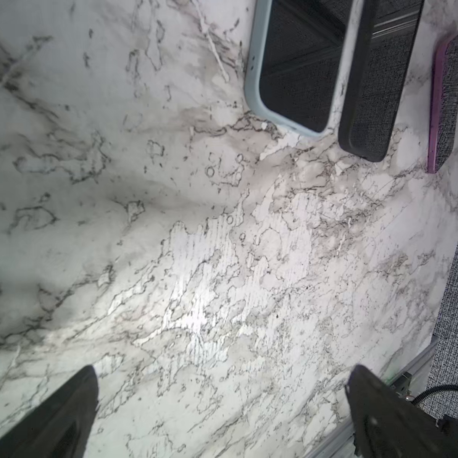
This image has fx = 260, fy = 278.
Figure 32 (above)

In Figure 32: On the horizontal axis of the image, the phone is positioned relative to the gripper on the right.
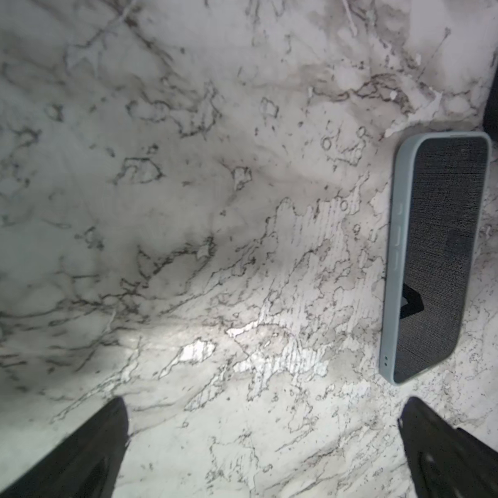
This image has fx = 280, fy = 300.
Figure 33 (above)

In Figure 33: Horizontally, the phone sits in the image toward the right.
